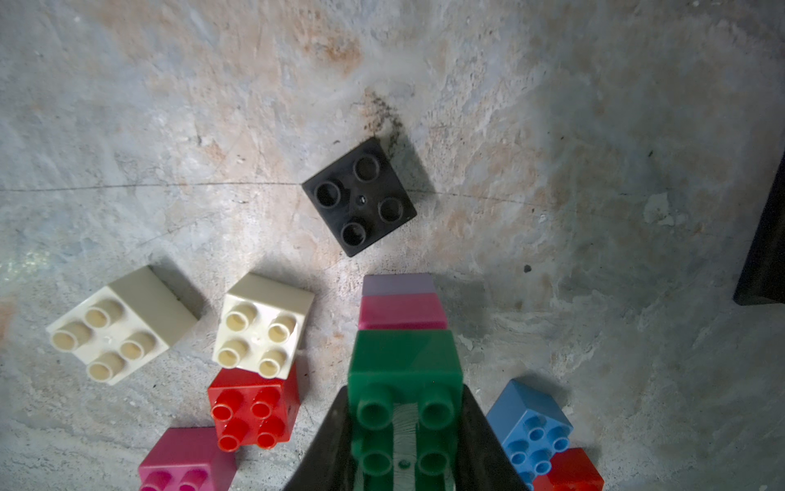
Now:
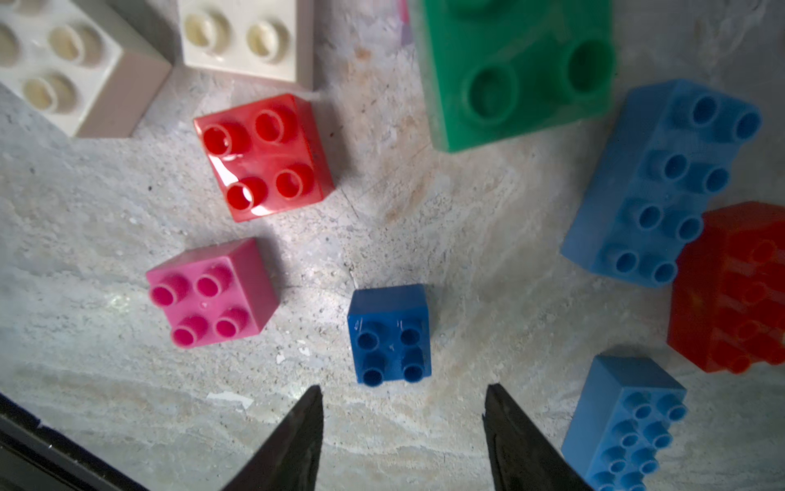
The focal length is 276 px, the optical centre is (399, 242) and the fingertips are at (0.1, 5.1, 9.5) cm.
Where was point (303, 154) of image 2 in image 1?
[280, 414]
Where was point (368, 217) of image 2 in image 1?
[320, 424]
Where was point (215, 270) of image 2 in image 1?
[196, 474]
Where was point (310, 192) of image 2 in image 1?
[279, 438]
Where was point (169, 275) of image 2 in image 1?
[158, 471]
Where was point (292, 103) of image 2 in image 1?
[279, 388]
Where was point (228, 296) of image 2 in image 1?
[200, 487]
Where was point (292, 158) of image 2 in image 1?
[273, 418]
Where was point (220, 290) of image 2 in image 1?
[196, 489]
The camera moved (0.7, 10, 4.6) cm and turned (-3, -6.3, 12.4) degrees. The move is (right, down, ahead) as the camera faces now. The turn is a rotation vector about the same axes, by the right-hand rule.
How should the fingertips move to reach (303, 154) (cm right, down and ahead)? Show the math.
Same point in image 1: (280, 414)
Lens distortion: small, but non-square pixels can throw off triangulation
Depth by eye ≈ 8.6 cm
Right of the camera ≈ -3.0 cm
Down from the camera ≈ -2.5 cm
From the fingertips = (right, down, depth) - fingertips = (-3.0, -2.5, 8.6) - (0.1, 5.1, 9.5) = (-3.1, -7.6, -0.9) cm
Between the fingers? no
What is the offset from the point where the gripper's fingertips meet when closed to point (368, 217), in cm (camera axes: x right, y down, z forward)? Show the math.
Same point in image 1: (320, 424)
Lens distortion: small, but non-square pixels can throw off triangulation
Depth by eye ≈ 11.4 cm
Right of the camera = (x - centre x) × depth / focal length = (368 - 399) × 11.4 / 276 = -1.3 cm
Down from the camera = (y - centre y) × depth / focal length = (217 - 242) × 11.4 / 276 = -1.0 cm
From the fingertips = (right, down, depth) - fingertips = (-1.3, -1.0, 11.4) - (0.1, 5.1, 9.5) = (-1.4, -6.1, 1.9) cm
Between the fingers? no
